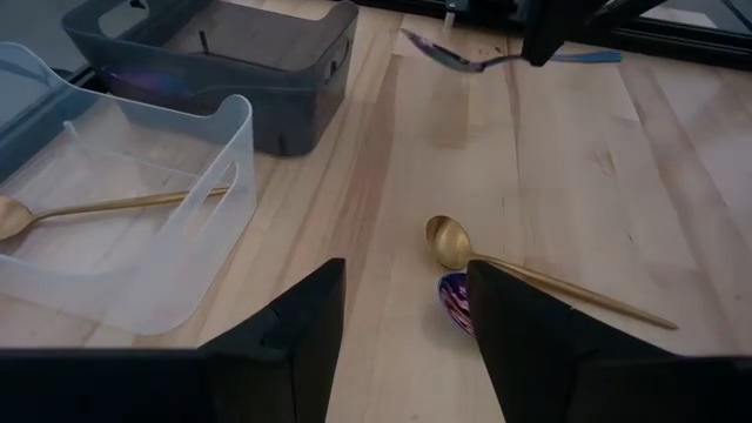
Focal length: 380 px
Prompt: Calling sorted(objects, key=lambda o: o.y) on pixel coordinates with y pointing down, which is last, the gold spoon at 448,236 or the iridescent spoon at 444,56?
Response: the gold spoon

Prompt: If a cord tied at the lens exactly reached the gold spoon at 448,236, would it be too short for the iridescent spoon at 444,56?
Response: yes

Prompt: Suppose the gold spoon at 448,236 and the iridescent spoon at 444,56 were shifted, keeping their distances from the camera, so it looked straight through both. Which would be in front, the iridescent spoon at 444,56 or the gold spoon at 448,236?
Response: the gold spoon

